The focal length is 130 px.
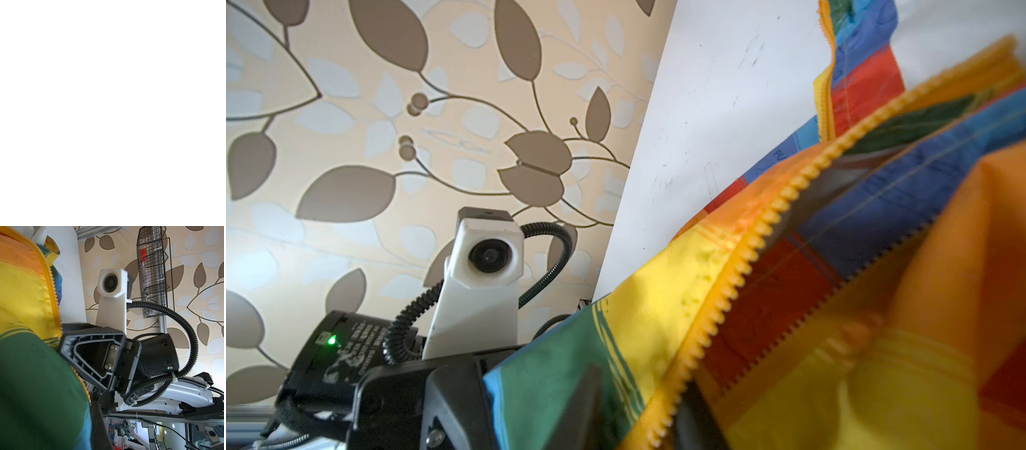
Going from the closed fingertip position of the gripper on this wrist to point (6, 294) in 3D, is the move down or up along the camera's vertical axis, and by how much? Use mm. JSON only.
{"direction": "up", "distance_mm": 76}

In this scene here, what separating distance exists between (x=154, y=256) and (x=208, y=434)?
87.4 cm

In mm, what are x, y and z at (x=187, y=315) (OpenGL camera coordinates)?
(379, 108, -730)

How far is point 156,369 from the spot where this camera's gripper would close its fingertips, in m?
0.17

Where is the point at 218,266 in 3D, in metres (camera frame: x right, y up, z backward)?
(0.502, 0.325, -0.704)

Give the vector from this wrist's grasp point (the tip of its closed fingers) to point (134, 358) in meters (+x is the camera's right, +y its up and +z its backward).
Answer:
(0.045, 0.026, -0.076)

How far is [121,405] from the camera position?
0.42 metres

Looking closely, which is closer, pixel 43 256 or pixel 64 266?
pixel 43 256

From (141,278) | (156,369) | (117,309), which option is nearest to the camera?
(117,309)

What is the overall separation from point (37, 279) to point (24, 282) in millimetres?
11

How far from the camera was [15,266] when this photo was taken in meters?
0.07

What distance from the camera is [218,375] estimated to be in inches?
29.37

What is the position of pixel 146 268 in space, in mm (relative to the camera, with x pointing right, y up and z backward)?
(153, 305, -625)

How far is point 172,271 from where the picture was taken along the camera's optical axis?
715 mm

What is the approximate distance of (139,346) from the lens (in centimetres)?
17.6

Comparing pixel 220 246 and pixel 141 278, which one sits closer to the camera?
pixel 141 278

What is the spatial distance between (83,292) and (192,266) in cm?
58.0

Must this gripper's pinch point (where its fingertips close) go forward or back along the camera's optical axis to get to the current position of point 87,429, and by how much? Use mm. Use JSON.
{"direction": "back", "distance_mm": 27}

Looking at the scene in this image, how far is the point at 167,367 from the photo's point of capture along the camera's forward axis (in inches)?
8.98

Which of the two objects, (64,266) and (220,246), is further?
(220,246)

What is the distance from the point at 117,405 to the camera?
0.42 meters

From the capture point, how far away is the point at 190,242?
0.70m

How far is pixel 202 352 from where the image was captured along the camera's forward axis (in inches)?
29.19

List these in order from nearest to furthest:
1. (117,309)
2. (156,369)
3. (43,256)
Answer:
(43,256)
(117,309)
(156,369)

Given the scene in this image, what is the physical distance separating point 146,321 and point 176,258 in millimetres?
326

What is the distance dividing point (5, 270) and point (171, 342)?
232mm

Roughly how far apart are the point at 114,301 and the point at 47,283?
0.10 m
